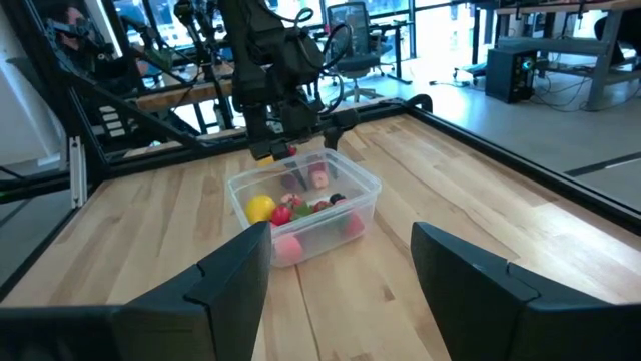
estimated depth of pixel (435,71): 3.9 m
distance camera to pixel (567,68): 2.9 m
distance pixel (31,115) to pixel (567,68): 5.2 m
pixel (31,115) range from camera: 3.2 m
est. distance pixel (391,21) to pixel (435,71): 0.8 m
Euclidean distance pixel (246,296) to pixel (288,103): 0.4 m
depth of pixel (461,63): 3.9 m
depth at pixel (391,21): 3.6 m
